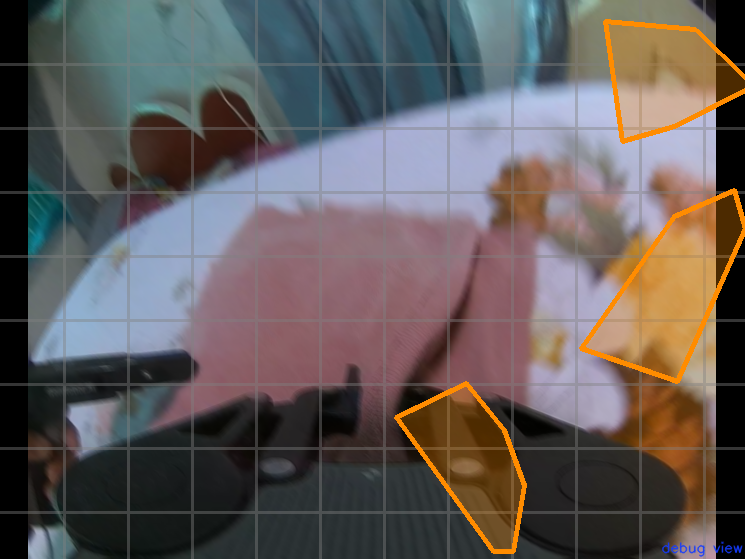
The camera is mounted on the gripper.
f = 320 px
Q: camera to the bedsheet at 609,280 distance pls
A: 17.5 cm
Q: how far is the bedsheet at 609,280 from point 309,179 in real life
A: 36.7 cm
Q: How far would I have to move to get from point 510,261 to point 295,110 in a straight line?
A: 131.4 cm
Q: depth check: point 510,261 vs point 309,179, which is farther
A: point 309,179
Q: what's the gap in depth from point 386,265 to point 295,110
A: 97.5 cm
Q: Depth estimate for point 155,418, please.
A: 22.5 cm
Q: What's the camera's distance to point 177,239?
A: 46.8 cm
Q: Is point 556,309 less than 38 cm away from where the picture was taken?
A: yep
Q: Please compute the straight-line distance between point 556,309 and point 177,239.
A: 54.3 cm
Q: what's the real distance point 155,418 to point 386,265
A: 24.2 cm
